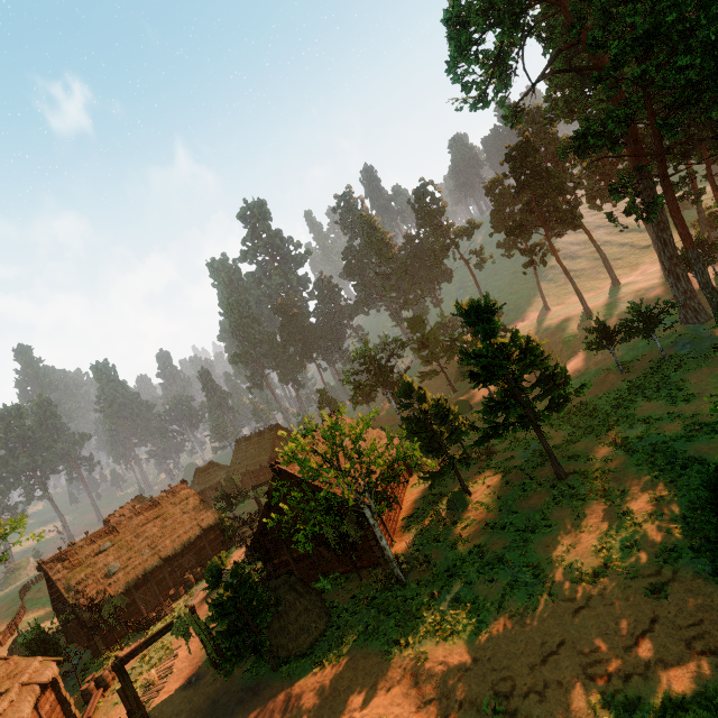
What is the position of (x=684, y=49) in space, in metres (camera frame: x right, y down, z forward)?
(19.92, -18.89, 21.94)

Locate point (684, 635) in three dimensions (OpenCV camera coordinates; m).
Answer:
(9.74, 8.27, 10.73)

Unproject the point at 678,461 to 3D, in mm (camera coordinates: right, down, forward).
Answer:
(15086, 4852, 16969)

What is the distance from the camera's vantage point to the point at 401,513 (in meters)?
26.5

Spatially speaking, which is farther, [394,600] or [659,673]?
[394,600]

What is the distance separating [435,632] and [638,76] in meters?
33.5

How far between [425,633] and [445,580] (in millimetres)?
2899

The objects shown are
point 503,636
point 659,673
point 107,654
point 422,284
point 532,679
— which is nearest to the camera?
point 659,673

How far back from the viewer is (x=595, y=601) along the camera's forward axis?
1320 centimetres

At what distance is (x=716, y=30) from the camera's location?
21.2m

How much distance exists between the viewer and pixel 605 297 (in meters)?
50.6

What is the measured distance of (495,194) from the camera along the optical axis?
58.2 meters

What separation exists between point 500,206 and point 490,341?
48.5m

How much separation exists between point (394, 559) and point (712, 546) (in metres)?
13.9

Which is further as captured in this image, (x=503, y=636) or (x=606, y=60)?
(x=606, y=60)

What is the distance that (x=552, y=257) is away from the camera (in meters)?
77.6

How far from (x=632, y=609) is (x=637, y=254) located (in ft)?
226

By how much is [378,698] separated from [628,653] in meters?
9.05

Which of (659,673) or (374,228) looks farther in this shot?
(374,228)

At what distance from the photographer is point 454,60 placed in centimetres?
3212

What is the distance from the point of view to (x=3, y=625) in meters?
44.1

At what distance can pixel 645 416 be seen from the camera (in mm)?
22031

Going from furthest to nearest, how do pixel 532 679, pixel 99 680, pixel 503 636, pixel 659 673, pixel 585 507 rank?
1. pixel 99 680
2. pixel 585 507
3. pixel 503 636
4. pixel 532 679
5. pixel 659 673
